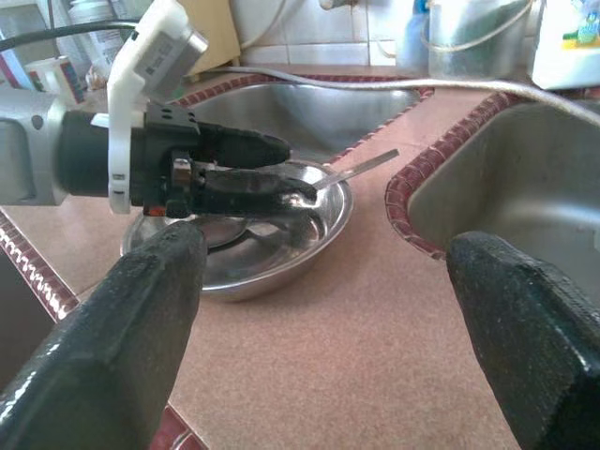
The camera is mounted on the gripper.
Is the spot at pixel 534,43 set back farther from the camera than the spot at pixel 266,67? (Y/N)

N

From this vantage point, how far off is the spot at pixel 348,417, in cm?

around 14.7 cm

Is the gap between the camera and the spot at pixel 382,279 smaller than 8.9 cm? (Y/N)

N

